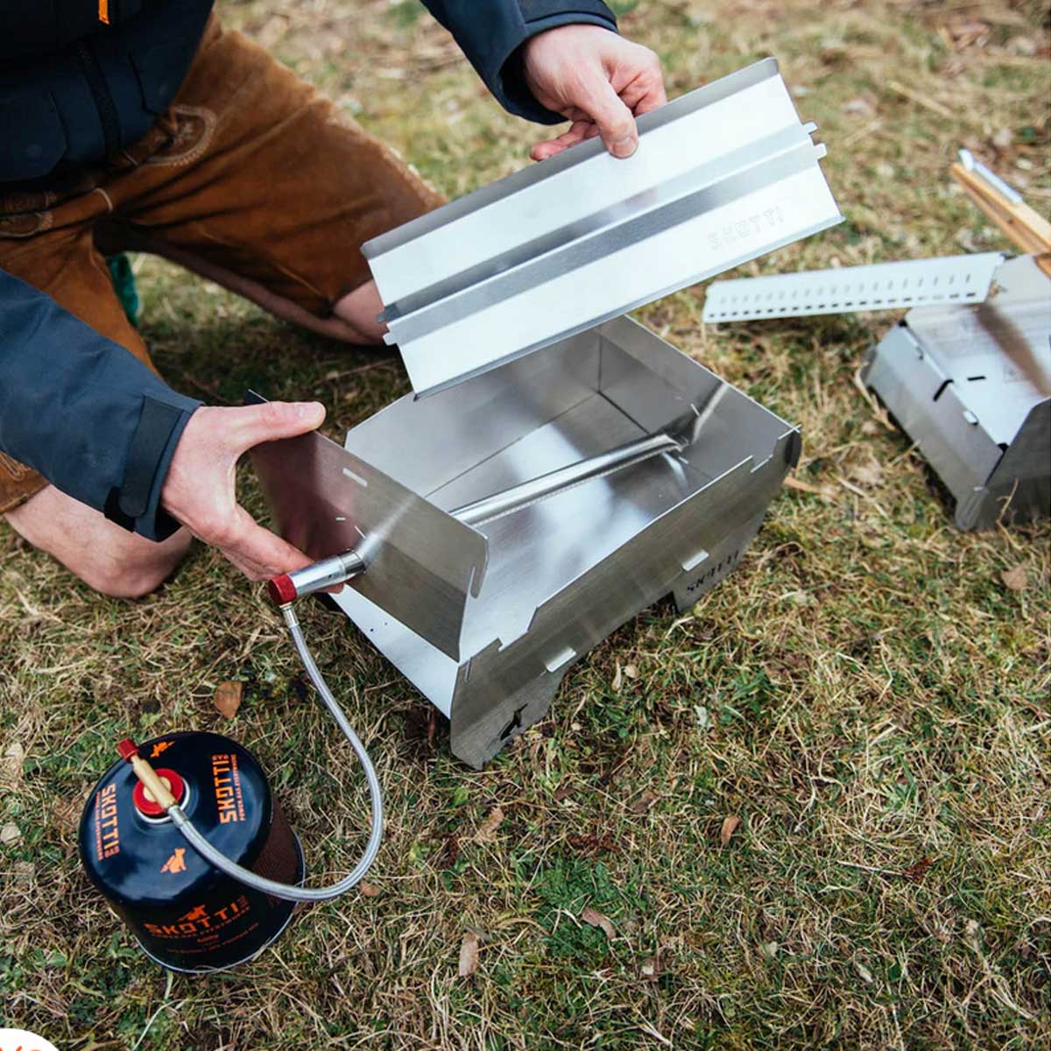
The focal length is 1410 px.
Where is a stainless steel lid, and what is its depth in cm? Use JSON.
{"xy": [603, 231], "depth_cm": 94.2}
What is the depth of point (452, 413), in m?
1.077
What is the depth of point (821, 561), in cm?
113.8
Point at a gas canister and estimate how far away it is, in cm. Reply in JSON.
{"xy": [175, 871], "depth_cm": 81.1}
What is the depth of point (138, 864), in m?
0.814
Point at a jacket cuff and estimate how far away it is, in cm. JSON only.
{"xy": [149, 467], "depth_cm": 87.0}
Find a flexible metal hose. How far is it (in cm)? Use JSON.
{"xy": [372, 793], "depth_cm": 85.3}
